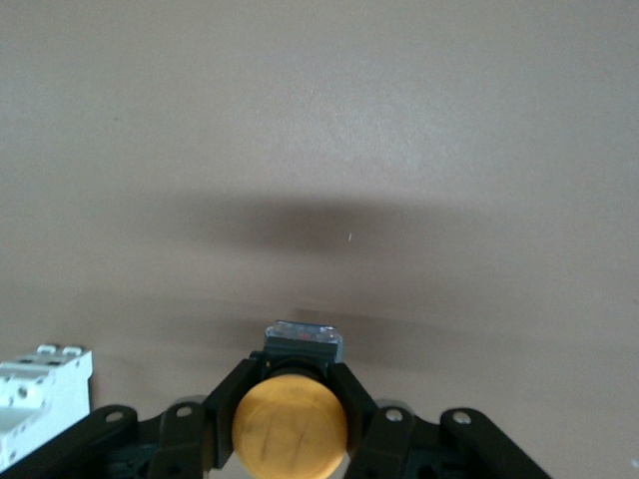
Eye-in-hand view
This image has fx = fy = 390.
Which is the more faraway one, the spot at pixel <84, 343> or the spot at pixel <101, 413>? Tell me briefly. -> Probably the spot at pixel <84, 343>.
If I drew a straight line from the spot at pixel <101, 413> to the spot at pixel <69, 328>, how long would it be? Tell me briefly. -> 6.6 inches
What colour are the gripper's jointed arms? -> The gripper's jointed arms are black.
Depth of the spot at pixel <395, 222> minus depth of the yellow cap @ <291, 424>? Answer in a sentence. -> My estimate is 3.9 inches.
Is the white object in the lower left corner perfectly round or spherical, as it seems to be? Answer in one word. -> No
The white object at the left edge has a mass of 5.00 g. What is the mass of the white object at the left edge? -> 5.00 g
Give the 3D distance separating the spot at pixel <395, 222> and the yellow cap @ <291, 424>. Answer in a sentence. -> I get 5.2 inches.
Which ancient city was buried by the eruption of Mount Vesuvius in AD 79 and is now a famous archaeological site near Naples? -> The Roman city of Pompeii was buried by that eruption.
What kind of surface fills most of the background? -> Most of the background is a plain, smooth, greyish-beige surface with soft shadows on it.
